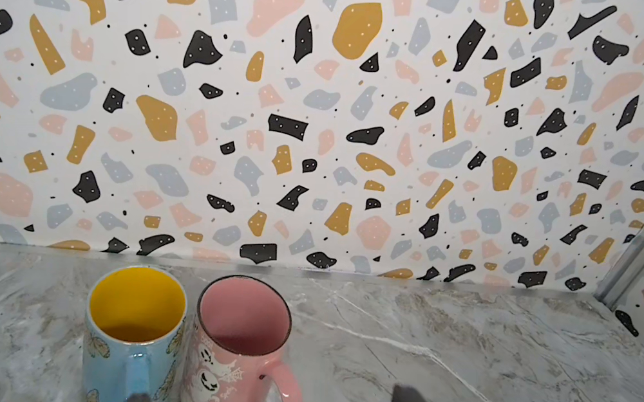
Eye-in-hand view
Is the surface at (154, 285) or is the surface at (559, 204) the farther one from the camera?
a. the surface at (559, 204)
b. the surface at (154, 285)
a.

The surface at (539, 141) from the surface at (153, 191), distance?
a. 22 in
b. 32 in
a.

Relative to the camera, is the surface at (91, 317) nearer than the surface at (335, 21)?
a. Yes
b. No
a.

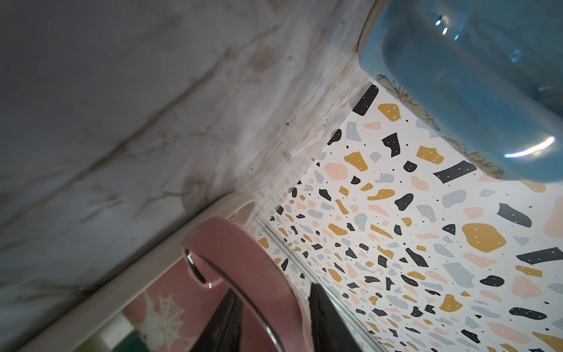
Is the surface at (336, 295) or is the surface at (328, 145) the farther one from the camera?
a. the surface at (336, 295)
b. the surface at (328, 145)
a.

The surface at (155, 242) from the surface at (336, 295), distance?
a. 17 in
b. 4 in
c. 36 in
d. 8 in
c.

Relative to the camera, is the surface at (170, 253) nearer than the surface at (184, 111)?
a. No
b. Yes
a.

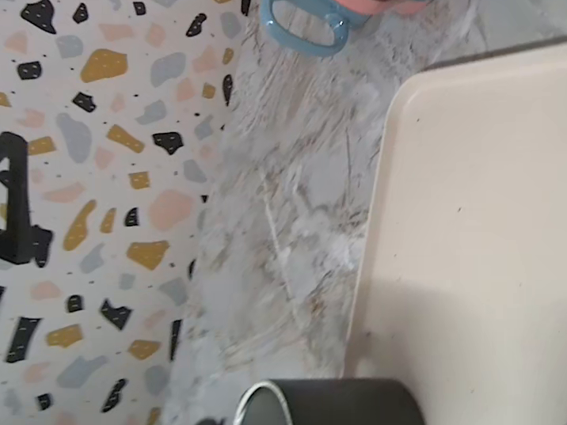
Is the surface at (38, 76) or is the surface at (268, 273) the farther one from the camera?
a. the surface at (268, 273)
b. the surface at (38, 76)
b.

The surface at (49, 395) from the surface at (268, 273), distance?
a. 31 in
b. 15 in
b.

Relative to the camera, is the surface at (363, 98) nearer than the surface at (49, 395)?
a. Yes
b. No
a.

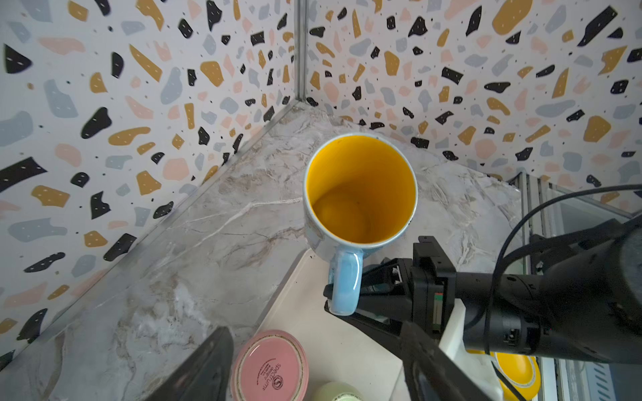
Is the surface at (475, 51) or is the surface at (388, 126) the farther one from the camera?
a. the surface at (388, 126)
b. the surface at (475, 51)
a.

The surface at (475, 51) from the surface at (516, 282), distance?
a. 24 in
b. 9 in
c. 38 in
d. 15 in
a.

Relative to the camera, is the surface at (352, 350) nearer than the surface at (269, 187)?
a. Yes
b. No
a.

